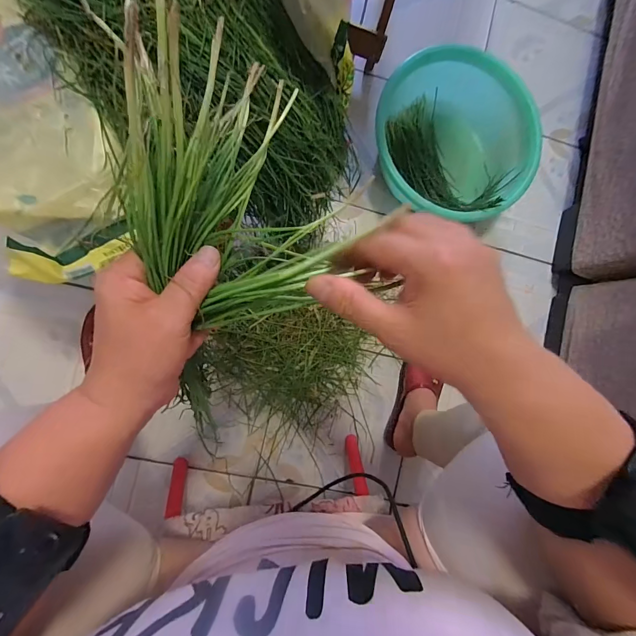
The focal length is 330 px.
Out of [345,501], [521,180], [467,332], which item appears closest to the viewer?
[467,332]

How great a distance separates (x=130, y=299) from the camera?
194 millimetres

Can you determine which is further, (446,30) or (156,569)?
(446,30)

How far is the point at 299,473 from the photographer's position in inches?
26.81

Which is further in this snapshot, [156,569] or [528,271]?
[528,271]

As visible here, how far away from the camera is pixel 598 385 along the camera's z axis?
60.6cm

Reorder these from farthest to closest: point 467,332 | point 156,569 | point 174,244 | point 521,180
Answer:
point 521,180, point 156,569, point 174,244, point 467,332

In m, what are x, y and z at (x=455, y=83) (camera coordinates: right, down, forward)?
(0.280, -0.475, 0.676)

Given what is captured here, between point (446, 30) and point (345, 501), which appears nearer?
point (345, 501)

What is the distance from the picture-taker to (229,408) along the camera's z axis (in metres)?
0.67

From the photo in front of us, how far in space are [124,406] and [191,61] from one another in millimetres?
368

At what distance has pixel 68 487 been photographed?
18.4 centimetres

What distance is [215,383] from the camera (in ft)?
2.19

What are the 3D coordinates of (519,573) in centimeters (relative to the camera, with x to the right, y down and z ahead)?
(15.6, 19.8, 25.8)

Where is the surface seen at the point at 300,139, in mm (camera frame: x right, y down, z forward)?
(-21, -222, 415)

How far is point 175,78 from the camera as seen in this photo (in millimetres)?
161

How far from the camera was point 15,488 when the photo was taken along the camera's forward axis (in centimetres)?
17.8

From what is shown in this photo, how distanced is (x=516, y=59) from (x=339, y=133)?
623 millimetres

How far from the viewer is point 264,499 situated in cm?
66.9

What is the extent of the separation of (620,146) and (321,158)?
627 mm

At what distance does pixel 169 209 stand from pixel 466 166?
2.431 ft

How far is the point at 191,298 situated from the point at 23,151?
0.37 metres

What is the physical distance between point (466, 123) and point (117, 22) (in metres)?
0.65
